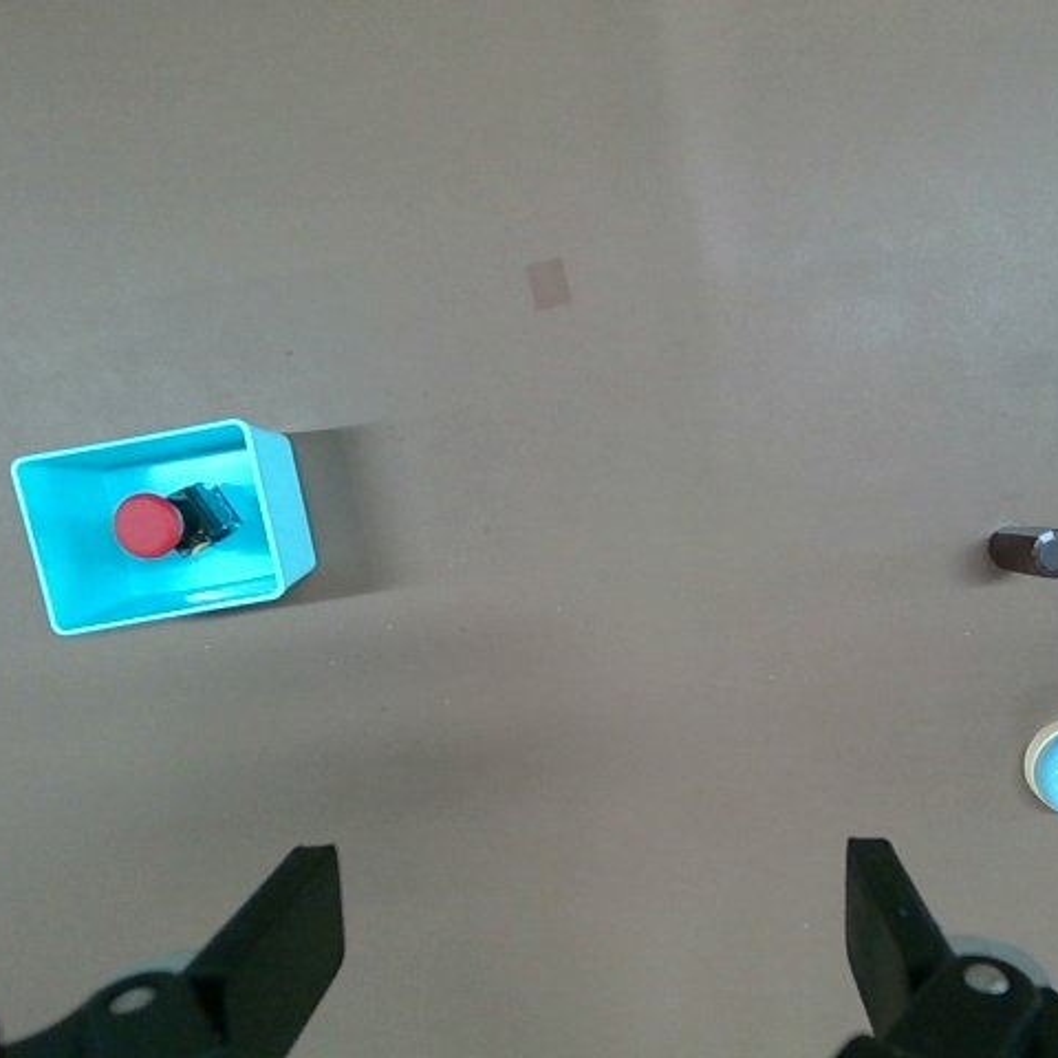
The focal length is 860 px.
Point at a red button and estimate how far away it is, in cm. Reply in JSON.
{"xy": [148, 527], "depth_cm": 49.1}
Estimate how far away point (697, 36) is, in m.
0.53
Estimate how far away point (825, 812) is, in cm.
59.1
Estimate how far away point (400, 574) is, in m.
0.57
